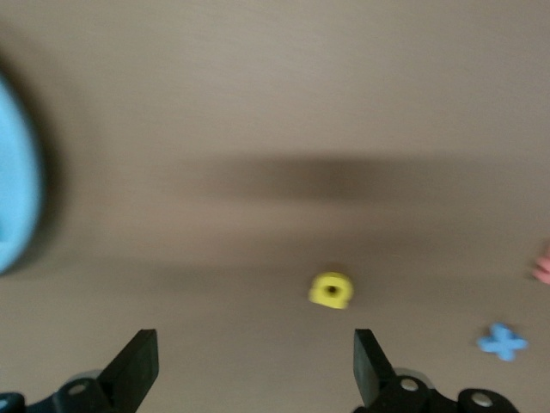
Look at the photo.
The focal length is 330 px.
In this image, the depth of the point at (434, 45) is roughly 198 millimetres.
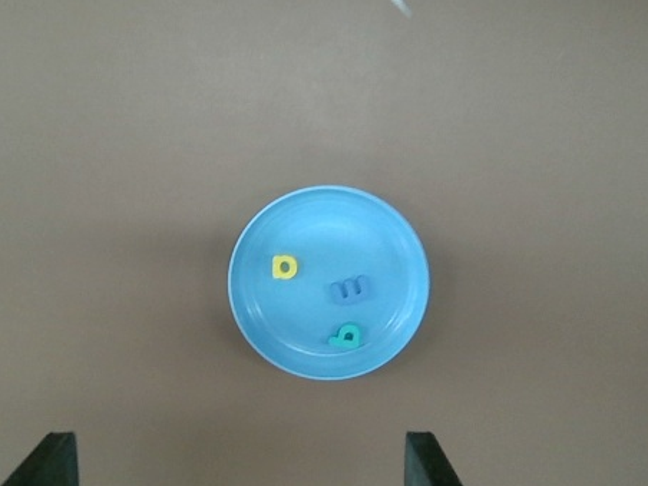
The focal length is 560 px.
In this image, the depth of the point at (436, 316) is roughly 588 millimetres.
